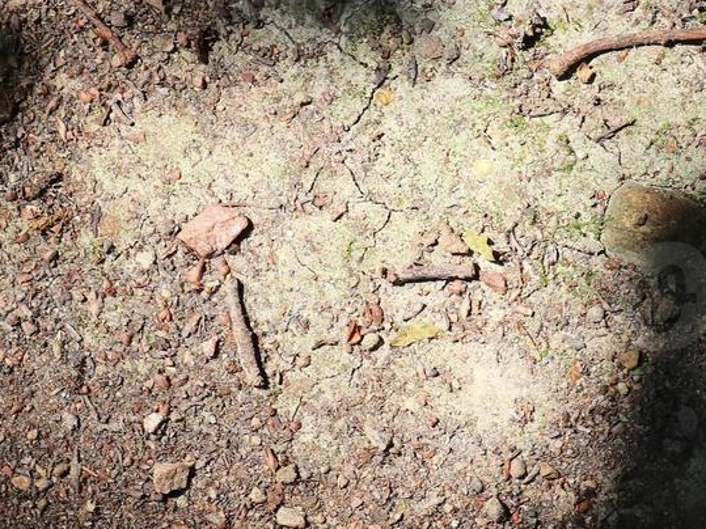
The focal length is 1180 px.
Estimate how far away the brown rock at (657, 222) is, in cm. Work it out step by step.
Edge pixels: (603, 220), (701, 219)
Physical size ≈ 19.2 cm
Apparent size = sqrt((701 - 603)^2 + (220 - 219)^2) = 98 px
Depth = focal length * physical size / apparent size = 1180 * 19.2 / 98 = 231.2 cm
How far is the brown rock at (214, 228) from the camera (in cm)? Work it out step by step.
Edge pixels: (188, 250), (241, 209)
Physical size ≈ 13.1 cm
Apparent size = sqrt((241 - 188)^2 + (250 - 209)^2) = 67 px
Depth = focal length * physical size / apparent size = 1180 * 13.1 / 67 = 230.7 cm
